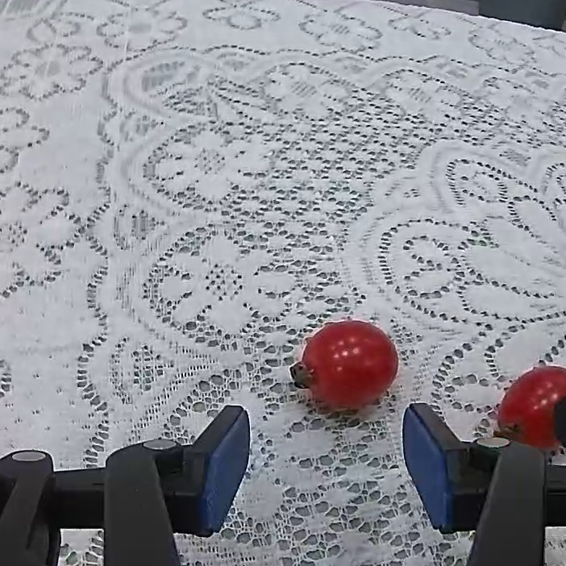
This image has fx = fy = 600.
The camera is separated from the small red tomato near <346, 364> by 7.7in.
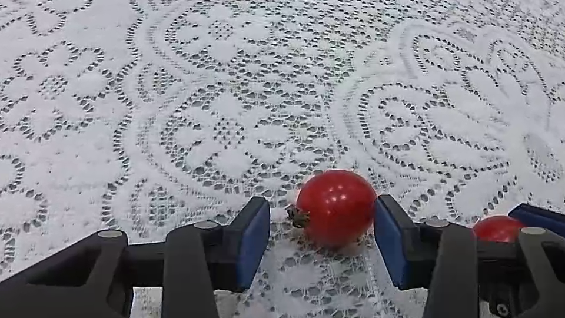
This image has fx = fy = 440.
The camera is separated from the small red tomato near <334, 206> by 6.3in.
